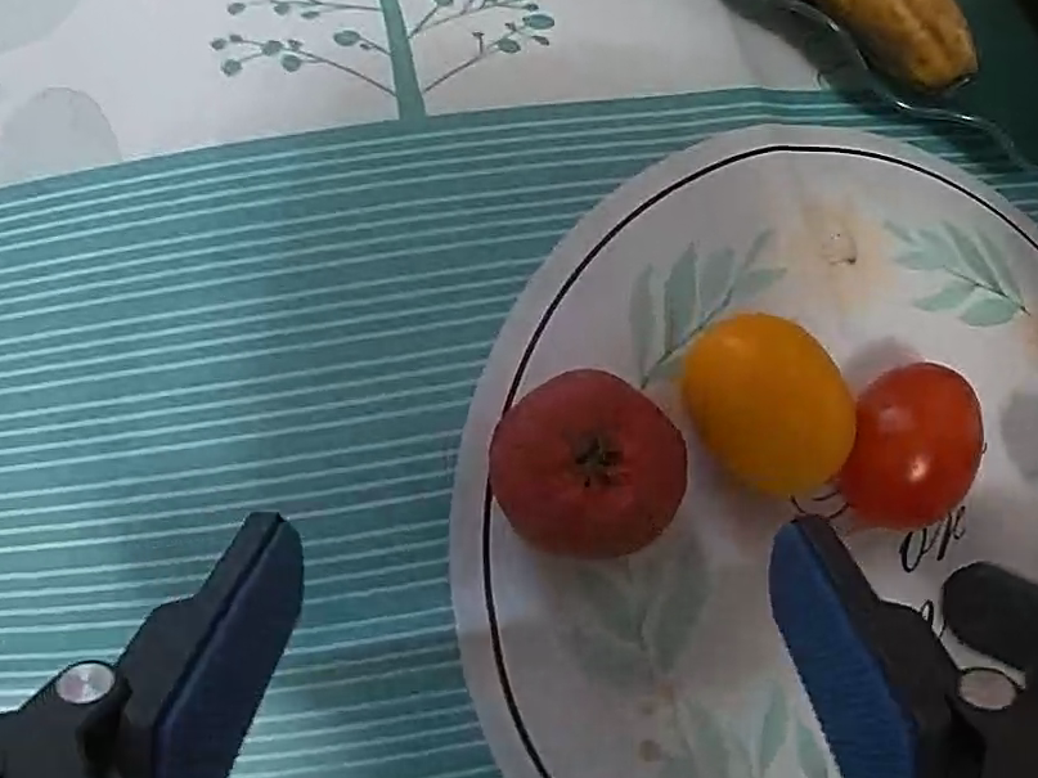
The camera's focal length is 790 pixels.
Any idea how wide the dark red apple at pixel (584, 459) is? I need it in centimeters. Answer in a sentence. The real width of the dark red apple at pixel (584, 459) is roughly 3.4 centimetres.
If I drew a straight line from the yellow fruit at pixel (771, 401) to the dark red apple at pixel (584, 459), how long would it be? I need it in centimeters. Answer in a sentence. Taking depth into account, the yellow fruit at pixel (771, 401) and the dark red apple at pixel (584, 459) are 3.7 centimetres apart.
